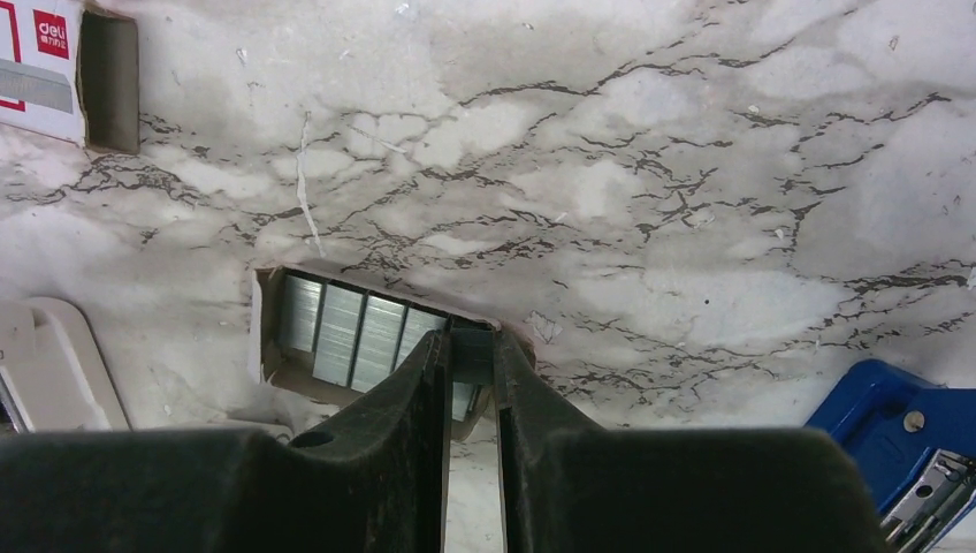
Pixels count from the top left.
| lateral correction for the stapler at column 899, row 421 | right |
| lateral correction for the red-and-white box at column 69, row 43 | left |
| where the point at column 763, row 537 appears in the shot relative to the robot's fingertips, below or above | below |
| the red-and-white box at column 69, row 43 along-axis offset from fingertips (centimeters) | 4.6 |
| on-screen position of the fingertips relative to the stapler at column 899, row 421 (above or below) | above |
